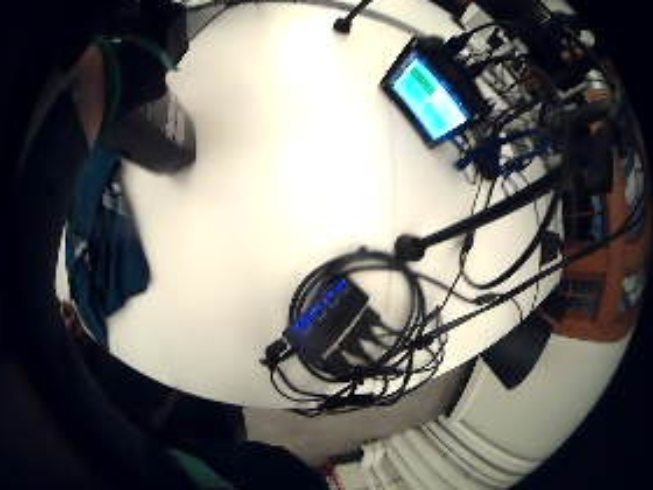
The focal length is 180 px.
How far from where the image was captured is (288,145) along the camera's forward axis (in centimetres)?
17.7

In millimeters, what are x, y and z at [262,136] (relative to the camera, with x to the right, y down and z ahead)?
(-75, -123, 172)

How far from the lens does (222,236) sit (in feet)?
0.565

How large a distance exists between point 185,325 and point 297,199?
0.217 meters

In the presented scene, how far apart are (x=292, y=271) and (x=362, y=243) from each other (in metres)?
0.082

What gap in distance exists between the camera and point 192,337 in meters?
0.180

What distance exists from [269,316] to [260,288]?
33 mm

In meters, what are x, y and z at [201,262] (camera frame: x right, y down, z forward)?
(-0.139, 0.023, 0.173)

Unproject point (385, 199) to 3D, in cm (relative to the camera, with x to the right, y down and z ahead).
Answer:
(7.0, -5.3, 19.7)

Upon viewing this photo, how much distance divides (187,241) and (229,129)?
14.0 cm

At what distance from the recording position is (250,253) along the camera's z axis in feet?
0.580

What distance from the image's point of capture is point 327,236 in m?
0.189

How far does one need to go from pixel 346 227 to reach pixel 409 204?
8.8 cm

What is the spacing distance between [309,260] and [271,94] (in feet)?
0.702

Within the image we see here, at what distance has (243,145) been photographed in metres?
0.169

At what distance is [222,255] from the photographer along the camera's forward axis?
0.174 metres

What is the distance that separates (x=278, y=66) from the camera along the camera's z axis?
0.169 m

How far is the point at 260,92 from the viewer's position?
0.167 m
